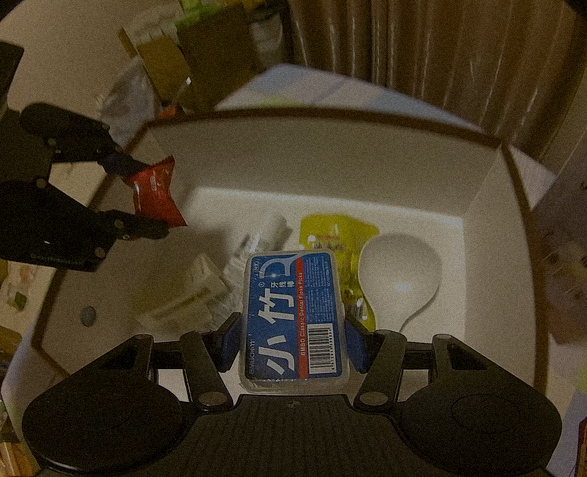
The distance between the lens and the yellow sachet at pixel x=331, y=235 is 9.3in.
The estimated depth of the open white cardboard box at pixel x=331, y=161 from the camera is 9.4in.
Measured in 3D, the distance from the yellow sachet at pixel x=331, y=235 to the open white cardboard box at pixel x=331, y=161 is 2.7in.
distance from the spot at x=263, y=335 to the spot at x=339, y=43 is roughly 56.1in
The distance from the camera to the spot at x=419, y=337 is 8.4in.
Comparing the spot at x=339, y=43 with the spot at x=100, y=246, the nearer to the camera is the spot at x=100, y=246.
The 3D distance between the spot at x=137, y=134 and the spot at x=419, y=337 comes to 13.3in.
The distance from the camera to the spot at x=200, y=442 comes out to 1.7in.
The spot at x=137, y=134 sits 9.2in from the camera.
